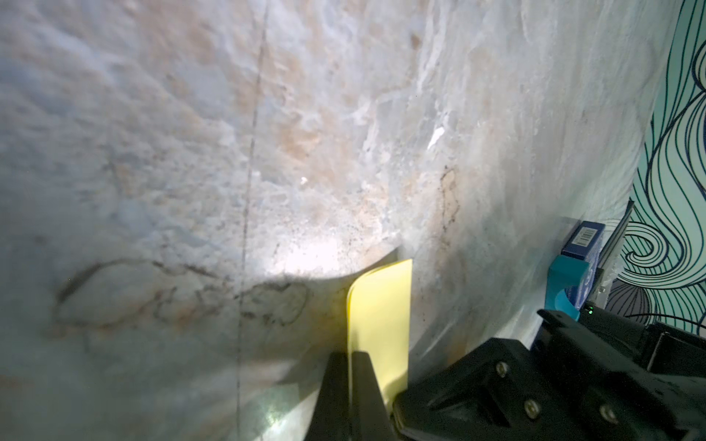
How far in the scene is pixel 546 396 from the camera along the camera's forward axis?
11.8 cm

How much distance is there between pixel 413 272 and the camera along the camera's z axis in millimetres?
115

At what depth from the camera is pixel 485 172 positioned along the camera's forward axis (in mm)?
133

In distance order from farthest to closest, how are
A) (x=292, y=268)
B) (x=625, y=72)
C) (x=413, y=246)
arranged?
(x=625, y=72) → (x=413, y=246) → (x=292, y=268)

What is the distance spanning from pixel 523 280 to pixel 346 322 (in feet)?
0.613

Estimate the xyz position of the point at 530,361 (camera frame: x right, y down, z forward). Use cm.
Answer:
(10.3, 7.2, 14.0)

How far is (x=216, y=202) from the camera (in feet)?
0.201

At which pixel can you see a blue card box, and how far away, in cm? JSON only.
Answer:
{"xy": [585, 236], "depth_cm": 26.2}

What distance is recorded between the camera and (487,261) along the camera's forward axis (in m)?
0.158

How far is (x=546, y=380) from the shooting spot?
12.8 cm

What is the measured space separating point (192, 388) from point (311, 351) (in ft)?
0.120

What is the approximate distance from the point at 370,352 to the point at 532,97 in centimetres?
16.1

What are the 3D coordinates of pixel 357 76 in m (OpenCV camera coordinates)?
(0.003, -0.043, 0.076)

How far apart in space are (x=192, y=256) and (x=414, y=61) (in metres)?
0.091

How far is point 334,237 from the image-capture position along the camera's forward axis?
8.4 centimetres

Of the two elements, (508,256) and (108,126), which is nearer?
(108,126)

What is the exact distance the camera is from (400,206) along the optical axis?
0.327ft

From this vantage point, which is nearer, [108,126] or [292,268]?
[108,126]
